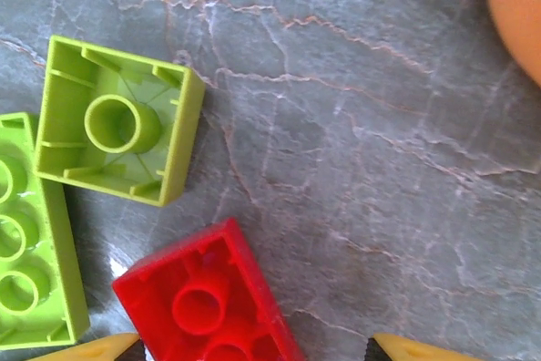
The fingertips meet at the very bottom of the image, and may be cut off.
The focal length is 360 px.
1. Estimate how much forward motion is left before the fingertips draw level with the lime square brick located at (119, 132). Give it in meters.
0.03 metres
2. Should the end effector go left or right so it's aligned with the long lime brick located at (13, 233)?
Left
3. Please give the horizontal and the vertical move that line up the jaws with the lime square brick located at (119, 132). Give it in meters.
0.04 metres left / 0.05 metres up
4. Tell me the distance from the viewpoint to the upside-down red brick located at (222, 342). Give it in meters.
0.09 metres
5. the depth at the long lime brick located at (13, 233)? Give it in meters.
0.10 metres
